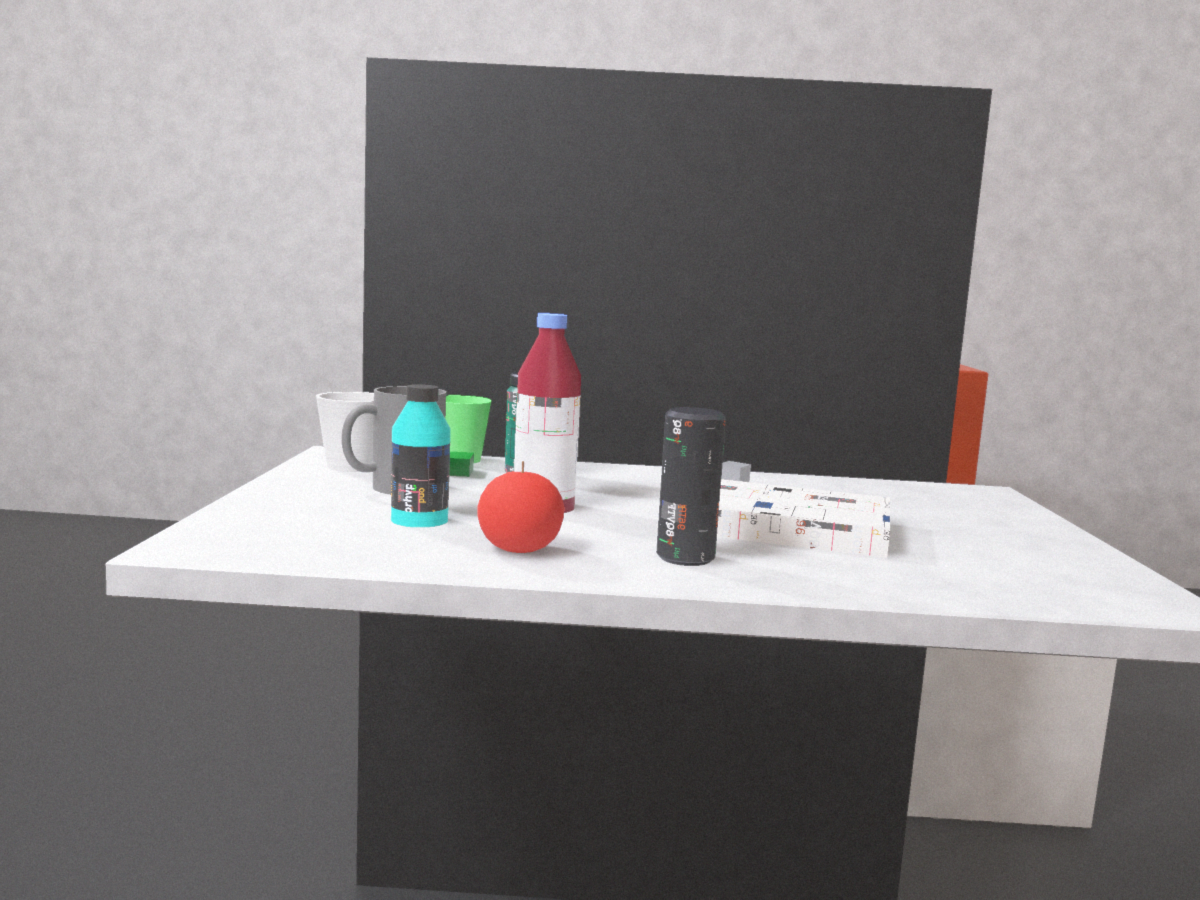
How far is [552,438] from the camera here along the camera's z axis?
40.52 inches

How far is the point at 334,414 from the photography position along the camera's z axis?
46.14 inches

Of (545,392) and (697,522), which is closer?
(697,522)

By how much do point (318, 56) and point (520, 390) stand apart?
123.27 inches

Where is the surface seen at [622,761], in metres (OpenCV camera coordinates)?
(0.038, 0.526, 1.713)

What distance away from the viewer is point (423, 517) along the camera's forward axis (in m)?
0.96

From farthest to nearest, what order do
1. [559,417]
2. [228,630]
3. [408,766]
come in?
1. [228,630]
2. [408,766]
3. [559,417]

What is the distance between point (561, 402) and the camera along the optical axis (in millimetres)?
1025

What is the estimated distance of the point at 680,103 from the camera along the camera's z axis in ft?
5.00

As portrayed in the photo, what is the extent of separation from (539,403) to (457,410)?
0.837ft

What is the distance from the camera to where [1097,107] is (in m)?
3.58

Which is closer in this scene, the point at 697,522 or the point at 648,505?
the point at 697,522

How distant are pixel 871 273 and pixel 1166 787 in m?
1.52

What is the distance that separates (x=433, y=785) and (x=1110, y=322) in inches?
121.93

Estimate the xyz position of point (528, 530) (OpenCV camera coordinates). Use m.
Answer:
(-0.061, 0.069, 0.867)

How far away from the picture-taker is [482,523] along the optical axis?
88.3 cm

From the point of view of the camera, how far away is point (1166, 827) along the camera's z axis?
2.11m

